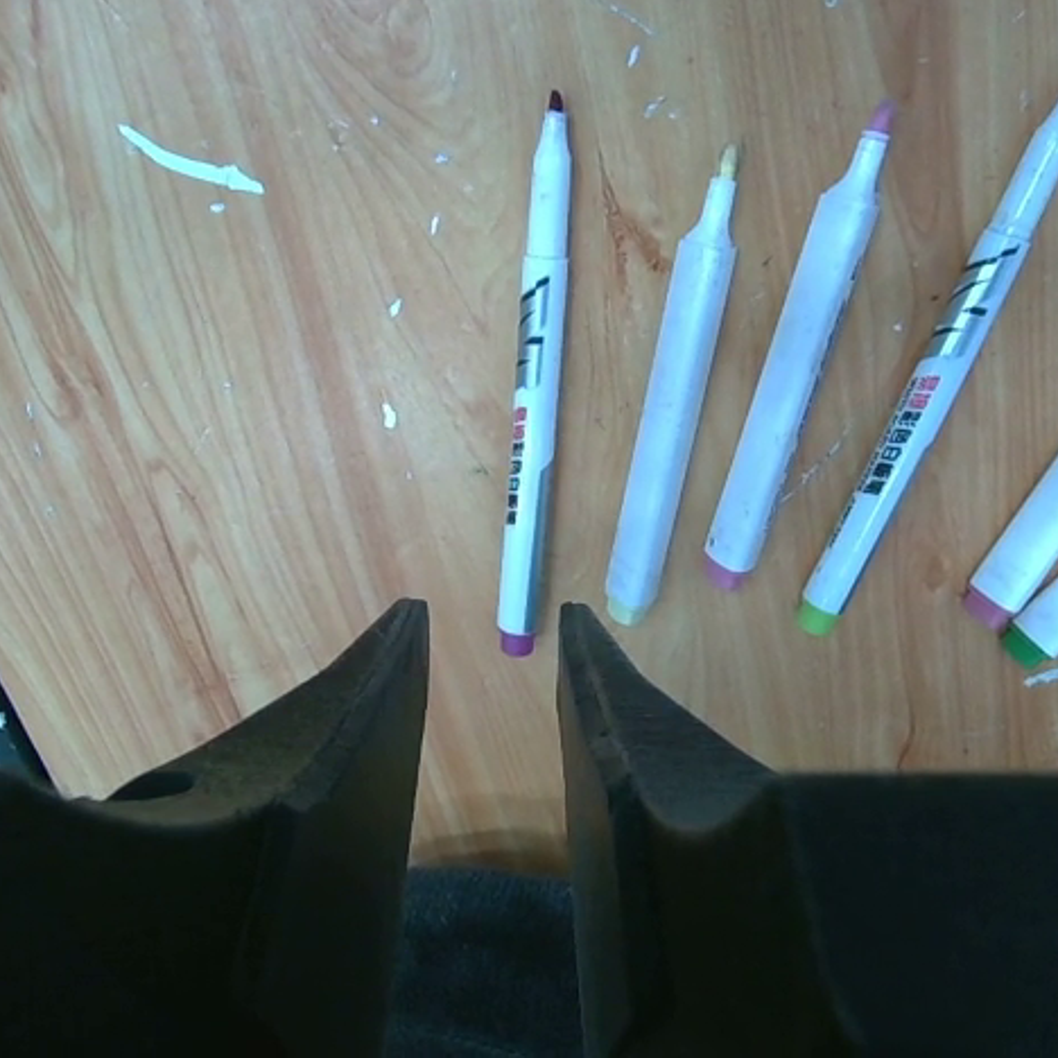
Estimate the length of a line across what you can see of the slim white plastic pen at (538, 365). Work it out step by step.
Real size ≈ 13.1 cm
Endpoints: (517, 654), (558, 92)
Apparent size = √((558 − 517)² + (654 − 92)²) = 563 px
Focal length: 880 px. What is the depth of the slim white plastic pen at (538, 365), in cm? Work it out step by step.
Distance = focal length × real size / apparent size = 880 × 13.1 / 563 = 20.5 cm
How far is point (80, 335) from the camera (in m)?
0.213
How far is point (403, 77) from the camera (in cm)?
18.6
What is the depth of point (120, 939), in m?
0.045
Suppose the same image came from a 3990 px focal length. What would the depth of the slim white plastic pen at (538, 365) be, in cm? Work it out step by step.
Distance = focal length × real size / apparent size = 3990 × 13.1 / 563 = 92.8 cm
